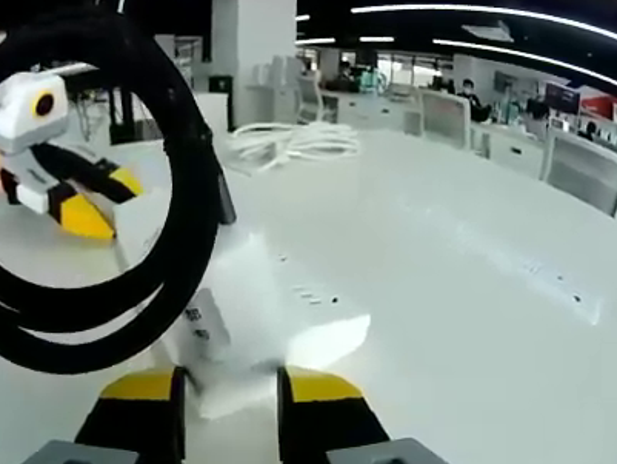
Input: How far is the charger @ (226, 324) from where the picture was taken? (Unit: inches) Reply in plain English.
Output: It's 4.2 inches away.
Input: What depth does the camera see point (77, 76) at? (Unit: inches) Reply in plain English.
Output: Roughly 21.3 inches.
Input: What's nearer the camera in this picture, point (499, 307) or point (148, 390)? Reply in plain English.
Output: Point (148, 390) is nearer.
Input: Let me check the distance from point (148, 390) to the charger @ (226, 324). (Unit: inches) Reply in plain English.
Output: The distance is about 1.4 inches.
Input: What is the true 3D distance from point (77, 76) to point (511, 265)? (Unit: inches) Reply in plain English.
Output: ~33.6 inches
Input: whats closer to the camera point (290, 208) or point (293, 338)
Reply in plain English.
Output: The nearer one is point (293, 338).
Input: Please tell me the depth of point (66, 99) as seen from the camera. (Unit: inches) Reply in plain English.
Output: It's roughly 8.9 inches from the lens.
